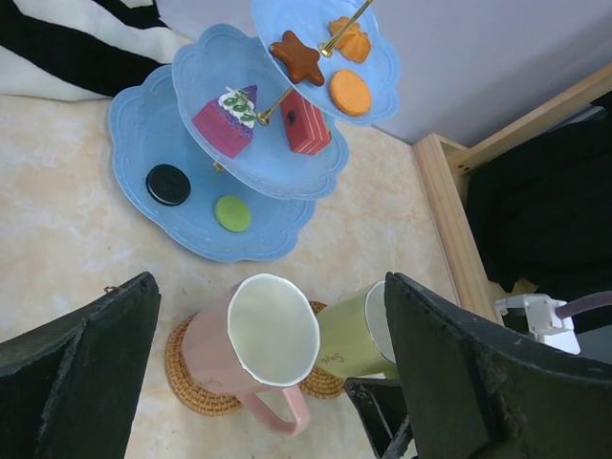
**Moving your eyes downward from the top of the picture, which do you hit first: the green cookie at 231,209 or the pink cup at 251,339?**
the green cookie

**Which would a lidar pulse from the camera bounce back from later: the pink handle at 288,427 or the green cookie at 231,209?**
the green cookie

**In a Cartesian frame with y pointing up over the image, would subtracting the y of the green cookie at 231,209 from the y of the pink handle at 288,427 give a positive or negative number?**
negative

